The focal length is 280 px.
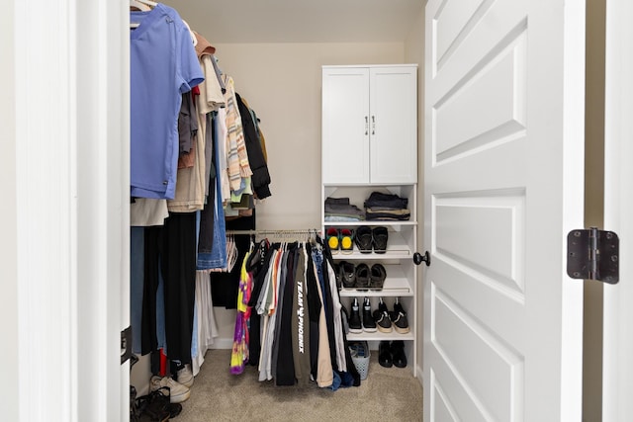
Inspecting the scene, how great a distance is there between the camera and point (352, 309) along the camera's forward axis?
7.06 ft

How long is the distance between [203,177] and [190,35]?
0.51 m

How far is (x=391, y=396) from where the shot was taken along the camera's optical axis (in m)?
1.77

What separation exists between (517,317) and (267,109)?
7.41 feet

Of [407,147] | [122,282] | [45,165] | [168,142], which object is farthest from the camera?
[407,147]

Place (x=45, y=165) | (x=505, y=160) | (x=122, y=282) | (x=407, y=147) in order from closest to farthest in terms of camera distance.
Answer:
(x=45, y=165) → (x=122, y=282) → (x=505, y=160) → (x=407, y=147)

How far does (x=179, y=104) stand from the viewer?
0.97 meters

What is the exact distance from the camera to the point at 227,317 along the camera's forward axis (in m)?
2.40

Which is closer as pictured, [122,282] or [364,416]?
[122,282]

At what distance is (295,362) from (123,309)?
54.0 inches

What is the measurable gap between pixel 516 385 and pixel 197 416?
1693 millimetres

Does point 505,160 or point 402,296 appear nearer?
point 505,160

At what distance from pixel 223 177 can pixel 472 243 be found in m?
1.11

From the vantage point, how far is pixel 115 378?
462mm

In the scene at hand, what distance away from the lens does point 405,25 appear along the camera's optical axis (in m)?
2.13

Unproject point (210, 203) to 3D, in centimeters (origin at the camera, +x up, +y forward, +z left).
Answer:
(4, 132, 49)

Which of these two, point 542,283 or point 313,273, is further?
point 313,273

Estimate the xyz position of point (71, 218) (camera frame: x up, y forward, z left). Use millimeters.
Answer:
(-11, 398, 342)

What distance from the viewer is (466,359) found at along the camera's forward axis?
2.75ft

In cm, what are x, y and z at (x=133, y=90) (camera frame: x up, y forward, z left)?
(40, 94, 60)

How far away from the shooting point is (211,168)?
132 cm

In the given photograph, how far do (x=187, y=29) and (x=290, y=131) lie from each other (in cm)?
141

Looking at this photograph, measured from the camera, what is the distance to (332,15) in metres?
2.02
